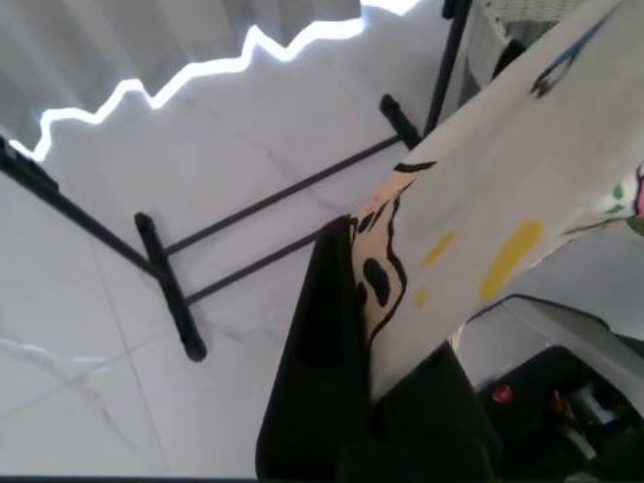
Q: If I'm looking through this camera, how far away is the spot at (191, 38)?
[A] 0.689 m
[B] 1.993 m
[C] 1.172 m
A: [C]
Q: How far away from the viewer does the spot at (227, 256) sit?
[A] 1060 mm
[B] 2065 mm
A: [A]
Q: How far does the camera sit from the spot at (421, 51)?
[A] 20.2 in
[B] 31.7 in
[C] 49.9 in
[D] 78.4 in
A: [C]
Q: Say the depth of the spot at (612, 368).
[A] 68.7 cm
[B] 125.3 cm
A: [A]
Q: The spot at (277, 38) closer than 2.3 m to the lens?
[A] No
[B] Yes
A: [B]
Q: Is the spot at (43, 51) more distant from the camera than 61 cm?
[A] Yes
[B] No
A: [A]
